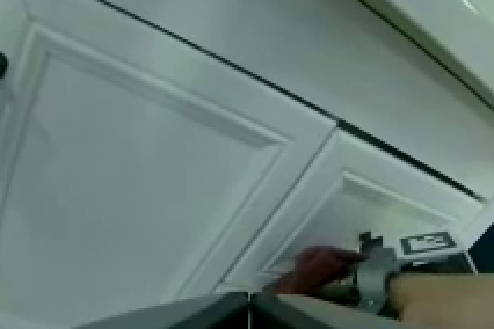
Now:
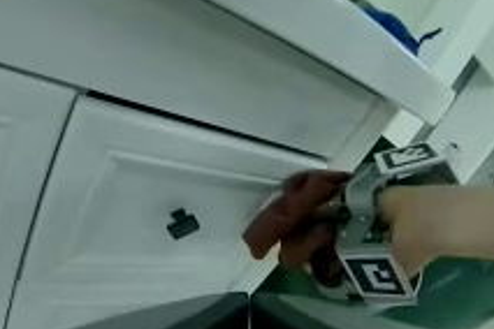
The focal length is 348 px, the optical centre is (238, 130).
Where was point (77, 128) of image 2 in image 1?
[328, 152]
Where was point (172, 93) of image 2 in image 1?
[399, 132]
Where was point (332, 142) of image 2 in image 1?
[491, 188]
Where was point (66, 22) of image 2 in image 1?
[347, 69]
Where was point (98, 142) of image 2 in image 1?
[339, 165]
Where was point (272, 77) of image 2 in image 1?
[465, 125]
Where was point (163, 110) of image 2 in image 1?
[386, 145]
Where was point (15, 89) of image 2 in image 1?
[294, 116]
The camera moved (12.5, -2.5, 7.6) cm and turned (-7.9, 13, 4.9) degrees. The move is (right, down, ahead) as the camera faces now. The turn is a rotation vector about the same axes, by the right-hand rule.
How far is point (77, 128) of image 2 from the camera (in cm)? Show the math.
Same point in image 1: (328, 152)
Lens distortion: too large to triangulate
Depth ≈ 24.2 cm
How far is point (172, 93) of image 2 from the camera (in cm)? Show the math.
Same point in image 1: (399, 132)
Lens distortion: too large to triangulate
Depth ≈ 26.0 cm
